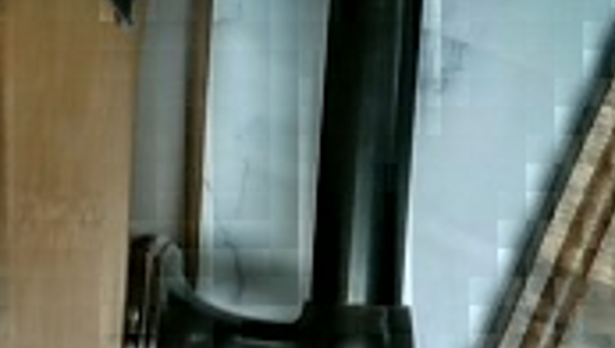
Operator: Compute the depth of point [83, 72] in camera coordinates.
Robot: 21.2 cm.
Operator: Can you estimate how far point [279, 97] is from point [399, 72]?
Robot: 8.7 cm.
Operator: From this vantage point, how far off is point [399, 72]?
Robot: 25.7 cm.
